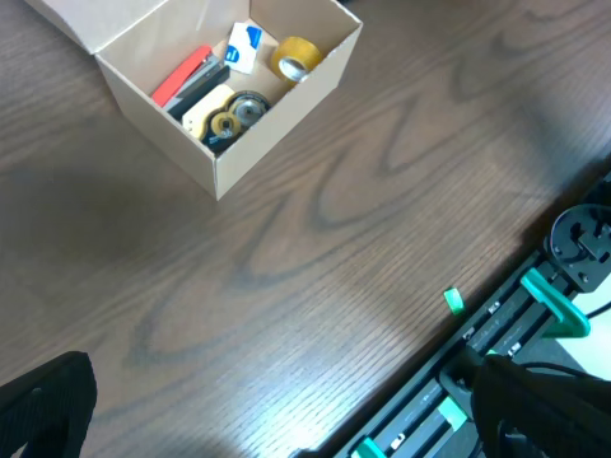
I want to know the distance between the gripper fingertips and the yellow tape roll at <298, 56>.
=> It measures 0.376 m.
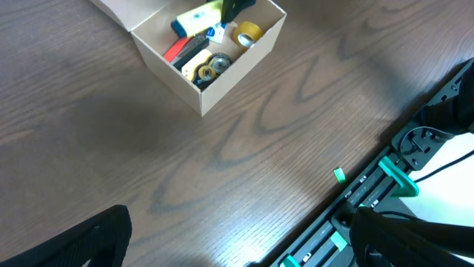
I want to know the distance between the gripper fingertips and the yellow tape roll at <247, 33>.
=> It measures 0.377 m.
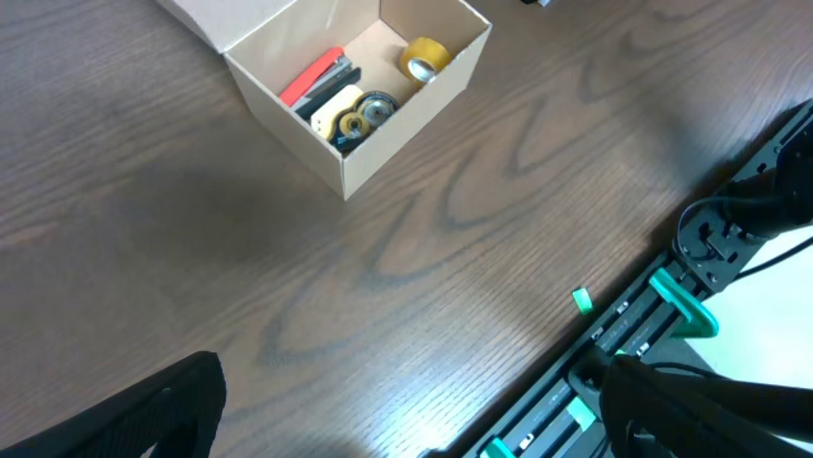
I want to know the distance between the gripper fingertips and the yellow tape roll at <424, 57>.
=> It measures 0.377 m.
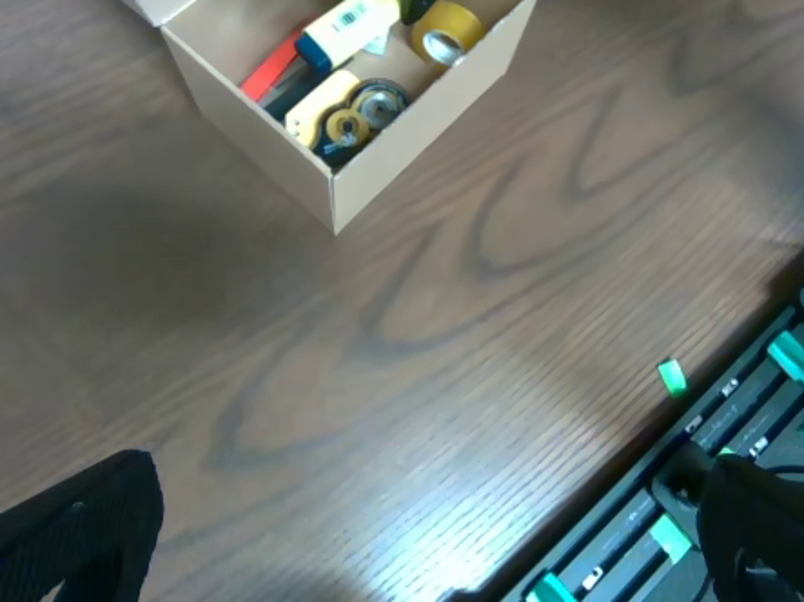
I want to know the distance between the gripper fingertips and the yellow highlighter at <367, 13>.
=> It measures 0.281 m.
